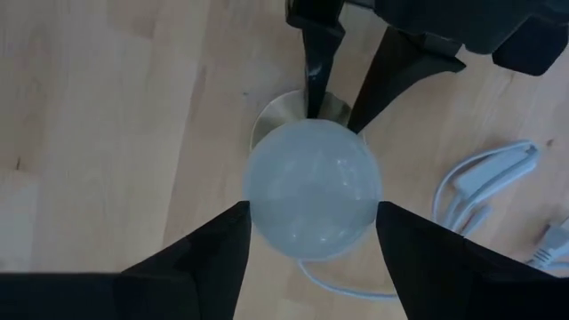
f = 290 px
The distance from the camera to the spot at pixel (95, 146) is 26.9 cm.
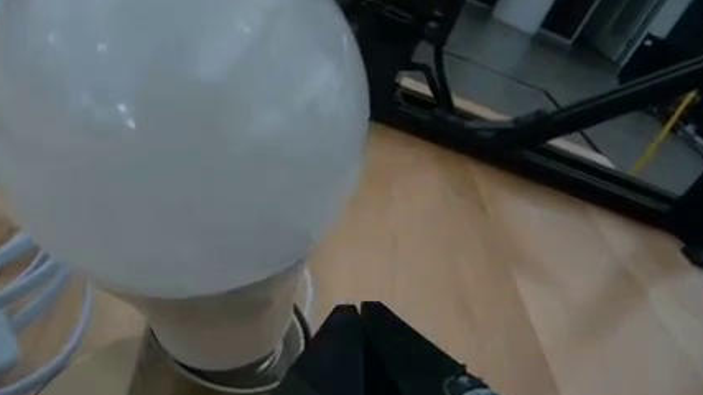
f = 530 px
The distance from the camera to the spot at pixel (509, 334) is 30.8 cm.
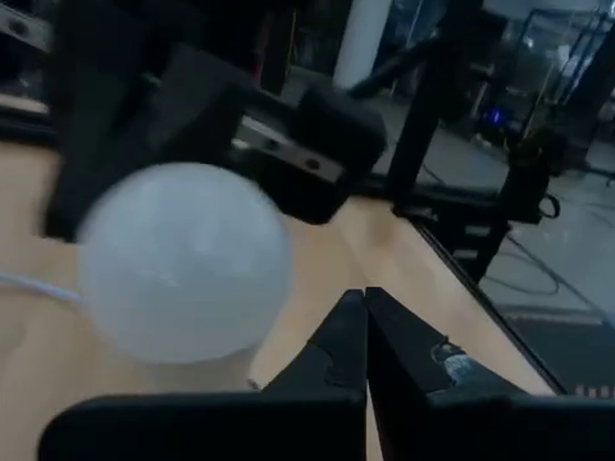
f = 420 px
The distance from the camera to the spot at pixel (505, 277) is 224.9 cm.
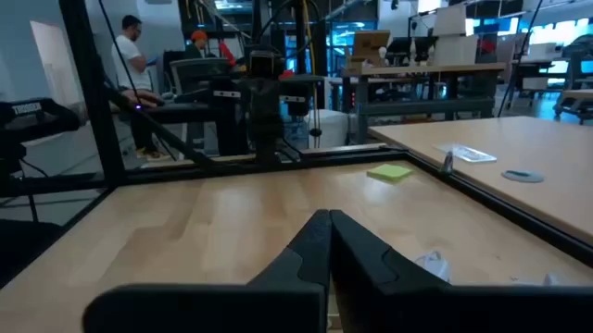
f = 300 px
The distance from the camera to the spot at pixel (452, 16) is 233.9 cm.
